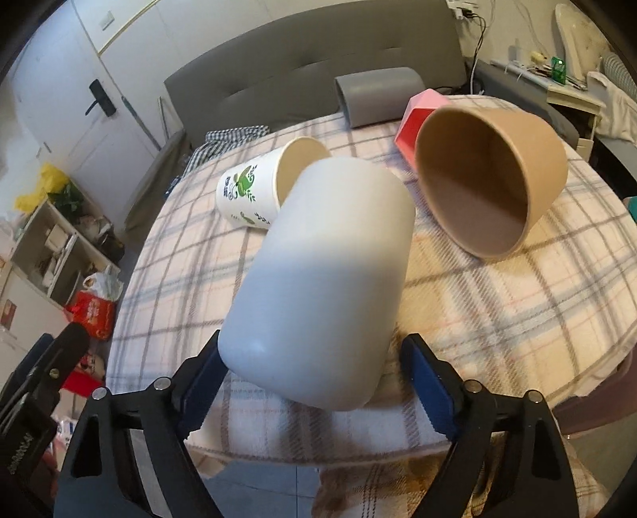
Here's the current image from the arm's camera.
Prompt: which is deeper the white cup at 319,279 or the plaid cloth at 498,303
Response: plaid cloth

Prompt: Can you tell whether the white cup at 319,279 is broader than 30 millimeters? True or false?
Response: true

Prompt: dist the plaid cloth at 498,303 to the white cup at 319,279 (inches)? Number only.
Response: 4.2

